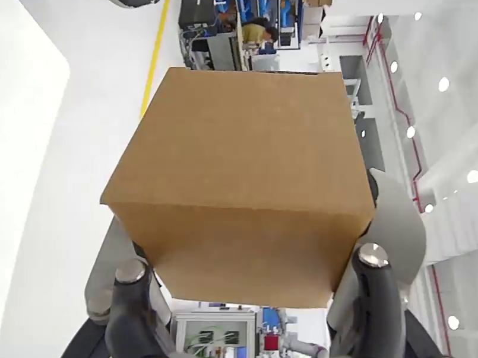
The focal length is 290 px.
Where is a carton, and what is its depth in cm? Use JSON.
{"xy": [240, 185], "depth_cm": 8.4}
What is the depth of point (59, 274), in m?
1.48
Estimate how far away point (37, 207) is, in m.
1.36
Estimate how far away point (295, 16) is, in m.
4.97
